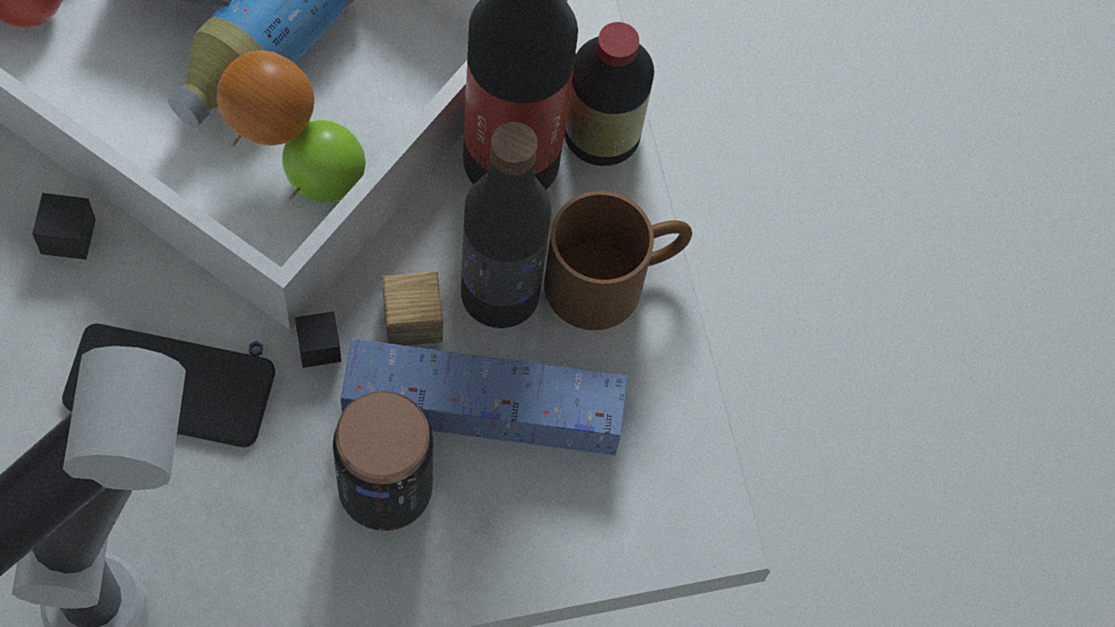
What's the camera depth reading for the point at (41, 30)?
(A) 22.4 feet
(B) 2.2 feet
(C) 4.8 feet
(D) 10.4 feet
C
How far is the block at (413, 308) from where the picture was taken?
(A) 4.4 feet
(B) 3.0 feet
A
How far does the camera sit from the point at (1042, 528)?
(A) 4.8 feet
(B) 7.2 feet
B
Quick one: depth of the mug at (604, 252)?
(A) 7.1 feet
(B) 4.7 feet
B
